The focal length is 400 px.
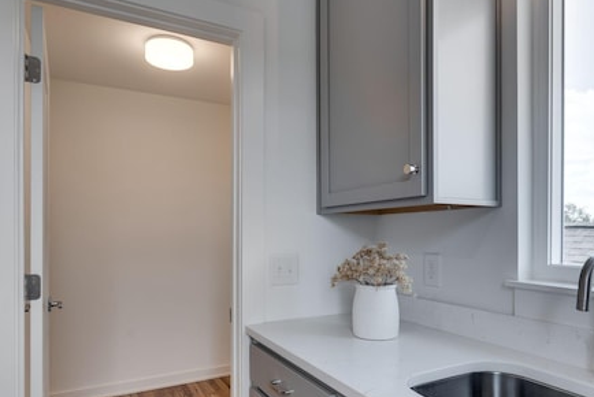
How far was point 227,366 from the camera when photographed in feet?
10.9

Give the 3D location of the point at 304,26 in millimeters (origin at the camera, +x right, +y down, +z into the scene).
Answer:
(33, -699, 1727)

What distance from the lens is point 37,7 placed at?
1.47 metres

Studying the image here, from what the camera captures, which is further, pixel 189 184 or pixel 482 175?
pixel 189 184

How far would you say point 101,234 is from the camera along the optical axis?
9.90ft

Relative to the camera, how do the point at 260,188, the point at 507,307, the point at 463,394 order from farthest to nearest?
the point at 260,188, the point at 507,307, the point at 463,394

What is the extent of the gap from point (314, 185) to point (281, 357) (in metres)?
0.72

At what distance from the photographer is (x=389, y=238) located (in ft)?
5.60

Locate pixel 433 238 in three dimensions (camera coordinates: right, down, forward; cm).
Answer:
(51, 15, 149)

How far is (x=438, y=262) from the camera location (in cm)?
145

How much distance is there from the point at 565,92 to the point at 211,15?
3.94 feet

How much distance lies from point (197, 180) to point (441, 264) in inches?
93.8

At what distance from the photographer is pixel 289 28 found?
169 centimetres

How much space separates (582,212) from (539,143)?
9.5 inches

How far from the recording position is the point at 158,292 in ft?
10.4

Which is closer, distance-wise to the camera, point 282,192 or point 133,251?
point 282,192

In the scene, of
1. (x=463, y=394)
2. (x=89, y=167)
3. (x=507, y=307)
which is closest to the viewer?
(x=463, y=394)

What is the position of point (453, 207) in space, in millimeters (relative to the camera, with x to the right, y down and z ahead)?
(526, 33, 1342)

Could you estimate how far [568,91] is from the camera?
3.97 ft

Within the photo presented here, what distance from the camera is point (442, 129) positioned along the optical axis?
1.14 meters

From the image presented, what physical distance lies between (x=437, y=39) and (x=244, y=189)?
81cm

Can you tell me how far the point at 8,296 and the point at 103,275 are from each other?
1.95 m
